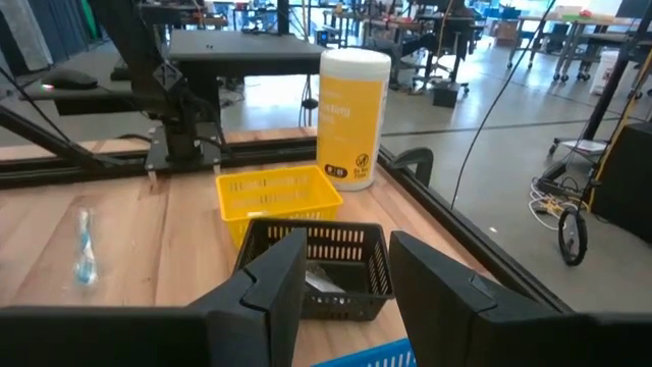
**Question:** Teleop check — nudging the hand 16 centimetres forward, would it still be short of the black bin at 347,248?
**Answer:** yes

**Question:** The gripper needs to line up with the yellow bin at 283,193; what side-to-side move does that take? In cm, please. Use a full sentence.
**Answer:** The left-right offset of the yellow bin at 283,193 with respect to the end effector is 7.2 centimetres to the left.

**Question:** Compute the depth of the yellow bin at 283,193 in camera coordinates. In cm, please. Use a full sentence.
**Answer:** The yellow bin at 283,193 appears at a camera distance of 51.2 centimetres.

